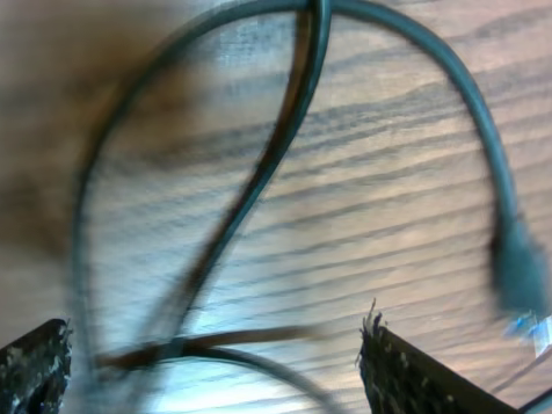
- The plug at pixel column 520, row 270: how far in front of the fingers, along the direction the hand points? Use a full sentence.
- The fingertips would draw level with the plug at pixel column 520, row 270 after a forward move of 4.2 cm.
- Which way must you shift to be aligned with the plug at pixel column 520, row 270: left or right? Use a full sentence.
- To bring the tool in line with the plug at pixel column 520, row 270, nudge it right.
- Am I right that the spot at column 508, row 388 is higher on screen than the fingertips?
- No.
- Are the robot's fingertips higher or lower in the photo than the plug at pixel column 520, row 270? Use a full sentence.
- In the photo, the robot's fingertips appear lower than the plug at pixel column 520, row 270.
